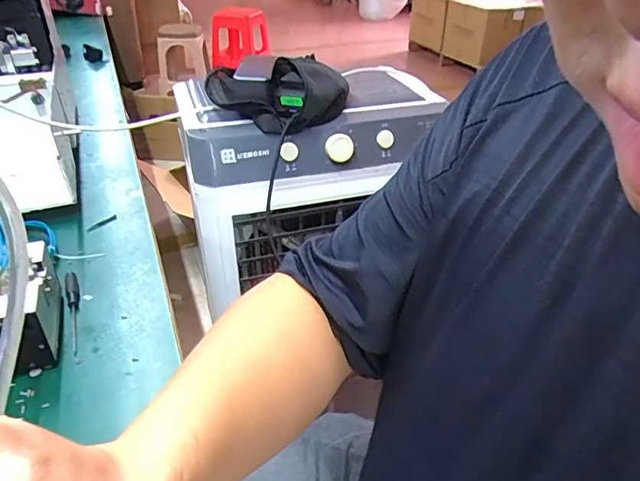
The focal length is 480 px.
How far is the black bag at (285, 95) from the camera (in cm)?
70.2
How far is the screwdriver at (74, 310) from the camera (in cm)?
55.7
